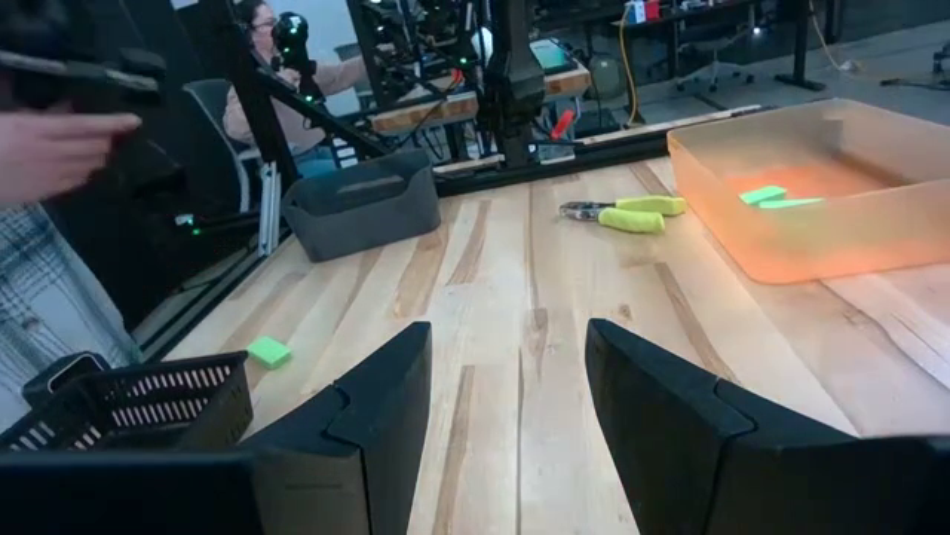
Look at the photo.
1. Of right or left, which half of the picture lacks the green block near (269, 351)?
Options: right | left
right
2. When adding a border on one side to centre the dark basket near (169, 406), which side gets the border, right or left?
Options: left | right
left
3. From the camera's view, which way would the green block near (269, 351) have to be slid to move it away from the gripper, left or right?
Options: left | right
left
